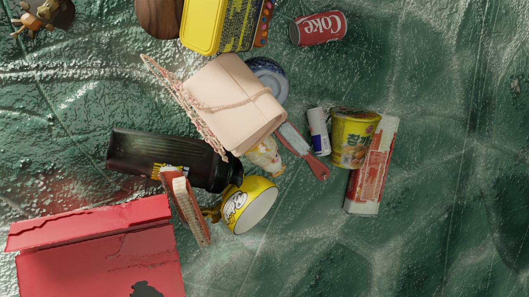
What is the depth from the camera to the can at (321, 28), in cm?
69.4
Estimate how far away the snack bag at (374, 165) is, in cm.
81.0
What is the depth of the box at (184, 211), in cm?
63.6
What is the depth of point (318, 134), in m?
0.725
